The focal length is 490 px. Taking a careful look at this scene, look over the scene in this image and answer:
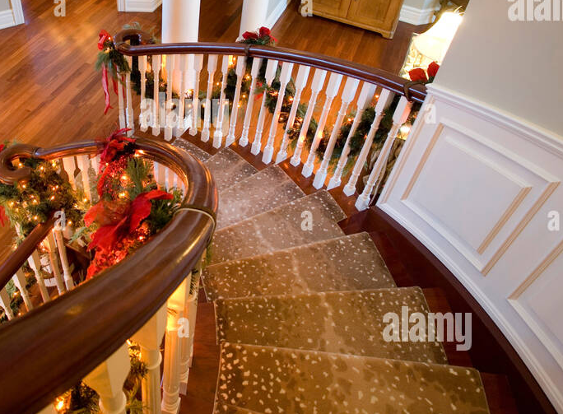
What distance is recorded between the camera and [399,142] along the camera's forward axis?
2722mm

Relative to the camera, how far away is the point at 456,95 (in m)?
2.23

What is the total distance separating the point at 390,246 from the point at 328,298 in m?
0.55

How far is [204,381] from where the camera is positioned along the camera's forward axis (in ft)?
5.67

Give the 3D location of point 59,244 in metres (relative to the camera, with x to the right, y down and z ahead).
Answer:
(-0.94, 0.16, 1.96)

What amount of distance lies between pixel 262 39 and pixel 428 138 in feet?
4.16

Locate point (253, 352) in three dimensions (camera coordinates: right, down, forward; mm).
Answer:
(-123, 554, 1978)

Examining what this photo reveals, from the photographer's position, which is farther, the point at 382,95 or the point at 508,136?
the point at 382,95

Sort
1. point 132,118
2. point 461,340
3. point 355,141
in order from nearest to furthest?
point 461,340 < point 355,141 < point 132,118

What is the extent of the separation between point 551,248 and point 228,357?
1.28 meters

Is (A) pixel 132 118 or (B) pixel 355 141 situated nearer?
(B) pixel 355 141

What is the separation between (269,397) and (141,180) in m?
0.93

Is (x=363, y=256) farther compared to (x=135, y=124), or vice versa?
(x=135, y=124)

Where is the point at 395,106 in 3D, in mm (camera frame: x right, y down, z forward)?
(561, -525, 2629)

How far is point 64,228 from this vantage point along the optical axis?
218cm

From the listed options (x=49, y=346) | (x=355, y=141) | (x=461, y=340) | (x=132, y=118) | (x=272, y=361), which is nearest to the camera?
(x=49, y=346)

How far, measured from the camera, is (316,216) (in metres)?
2.94

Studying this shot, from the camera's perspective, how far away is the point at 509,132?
212 cm

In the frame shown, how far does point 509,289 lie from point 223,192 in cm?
158

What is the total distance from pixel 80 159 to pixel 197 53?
1177mm

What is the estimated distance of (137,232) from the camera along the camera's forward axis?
139cm

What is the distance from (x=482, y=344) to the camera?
2.37 metres

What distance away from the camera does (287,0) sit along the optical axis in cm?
642
